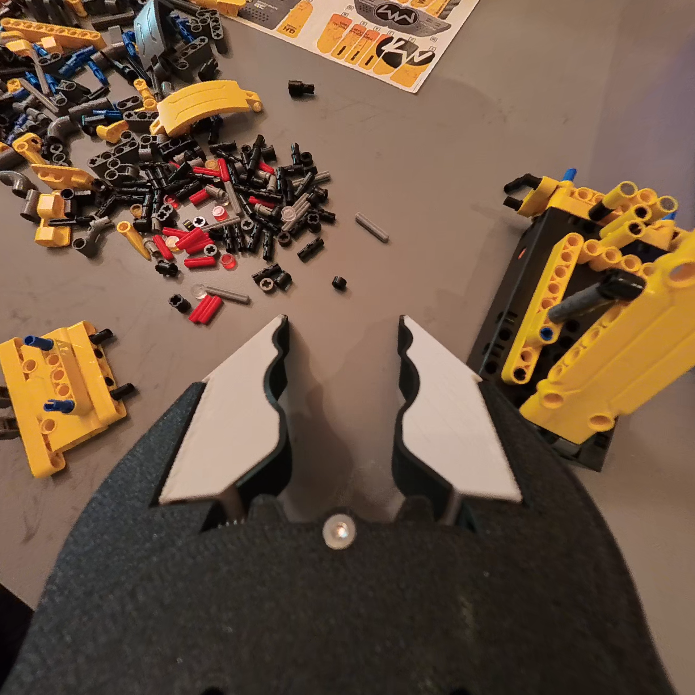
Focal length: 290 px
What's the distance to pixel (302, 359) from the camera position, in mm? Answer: 150 mm
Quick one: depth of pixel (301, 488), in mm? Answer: 134 mm
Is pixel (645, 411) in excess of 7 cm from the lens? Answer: Yes
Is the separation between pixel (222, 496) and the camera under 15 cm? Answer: Yes
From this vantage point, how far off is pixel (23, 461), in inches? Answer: 5.3 in
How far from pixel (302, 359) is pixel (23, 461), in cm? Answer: 13.6 cm
